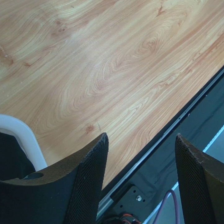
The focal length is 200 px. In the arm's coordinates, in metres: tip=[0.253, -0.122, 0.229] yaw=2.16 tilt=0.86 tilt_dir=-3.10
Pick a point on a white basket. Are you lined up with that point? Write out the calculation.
White basket: pixel (19, 128)
Going straight down, the gripper lands at: (72, 104)
Gap right in the image: about -0.078 m
Gap up in the image: about -0.008 m
Image right, in the arm's axes = (cos(yaw), sin(yaw)) = (cos(2.16), sin(2.16)) = (-0.556, 0.831)
Image up, in the arm's axes = (-sin(yaw), cos(yaw)) = (-0.831, -0.556)
Move = gap right * image right + gap up * image up = -0.078 * (-0.556, 0.831) + (-0.008) * (-0.831, -0.556) = (0.050, -0.060) m
Target = tip + move = (0.253, -0.122) + (0.050, -0.060) = (0.303, -0.182) m
Length of the move = sqrt(0.050^2 + (-0.060)^2) = 0.078 m
Lined up (within 0.02 m)? 0.078 >= 0.02, so no
